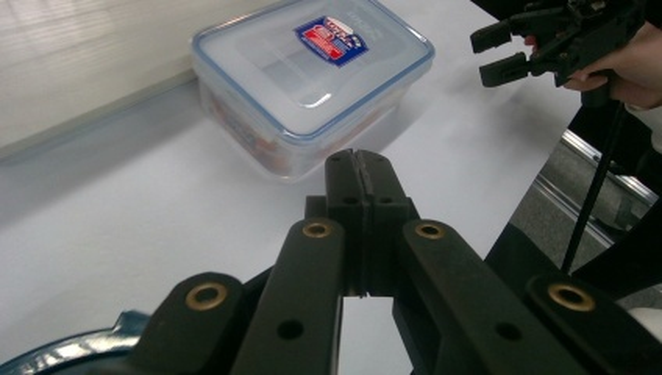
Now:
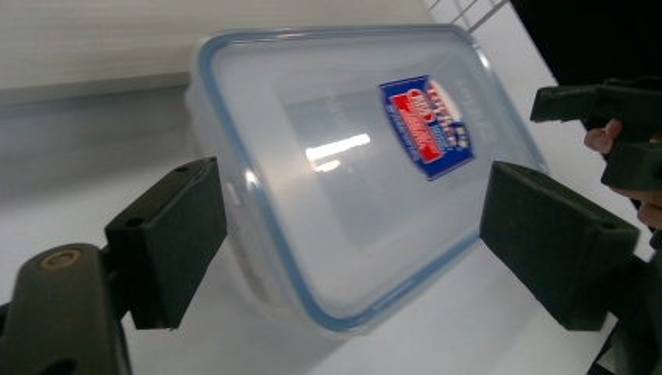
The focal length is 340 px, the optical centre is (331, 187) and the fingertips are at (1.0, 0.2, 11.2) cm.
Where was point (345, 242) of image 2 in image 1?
[298, 106]
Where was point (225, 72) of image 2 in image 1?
[208, 48]
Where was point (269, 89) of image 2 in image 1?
[233, 49]
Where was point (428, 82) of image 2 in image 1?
[326, 18]
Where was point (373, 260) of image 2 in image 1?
[316, 110]
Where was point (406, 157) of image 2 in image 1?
[321, 59]
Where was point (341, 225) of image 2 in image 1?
[293, 99]
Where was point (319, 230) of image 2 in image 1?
[281, 103]
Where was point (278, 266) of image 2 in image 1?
[265, 122]
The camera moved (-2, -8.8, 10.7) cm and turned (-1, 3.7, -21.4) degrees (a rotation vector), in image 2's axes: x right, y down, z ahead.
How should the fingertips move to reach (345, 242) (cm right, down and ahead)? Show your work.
Match in image 1: (298, 106)
Lens distortion: small
With the camera's turn undone = (298, 106) rotated by (1, -3.7, 21.4) degrees = (309, 89)
Parallax in y = 89 - 242 = -153 px
Pixels from centre = 89 - 187 = -98 px
Depth = (focal length * move down - pixels from centre * move ahead) / parallax = (340 * (-8.8) - (-98) * 10.7) / (-153) = (-2992 - (-1048.6)) / (-153) = -1943.4 / (-153) = 12.7 cm
Right of the camera = (x - centre x) * depth / focal length = (345 - 331) * 12.7 / 340 = 0.5 cm
Down from the camera = (y - centre y) * depth / focal length = (242 - 187) * 12.7 / 340 = 2.1 cm
From the fingertips = (right, down, depth) - fingertips = (0.5, 2.1, 12.7) - (1.0, 0.2, 11.2) = (-0.5, 1.9, 1.5) cm
Between the fingers? no
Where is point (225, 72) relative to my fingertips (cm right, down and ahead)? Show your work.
Match in image 1: (208, 48)
Lens distortion: small
With the camera's turn undone = (208, 48) rotated by (1, -3.7, 21.4) degrees = (245, -2)
Parallax in y = -2 - 72 = -74 px
Pixels from centre = -2 - 187 = -189 px
Depth = (focal length * move down - pixels from centre * move ahead) / parallax = (340 * (-8.8) - (-189) * 10.7) / (-74) = (-2992 - (-2022.3)) / (-74) = -969.7 / (-74) = 13.1 cm
Right of the camera = (x - centre x) * depth / focal length = (225 - 331) * 13.1 / 340 = -4.1 cm
Down from the camera = (y - centre y) * depth / focal length = (72 - 187) * 13.1 / 340 = -4.4 cm
From the fingertips = (right, down, depth) - fingertips = (-4.1, -4.4, 13.1) - (1.0, 0.2, 11.2) = (-5.1, -4.6, 1.9) cm
Between the fingers? no
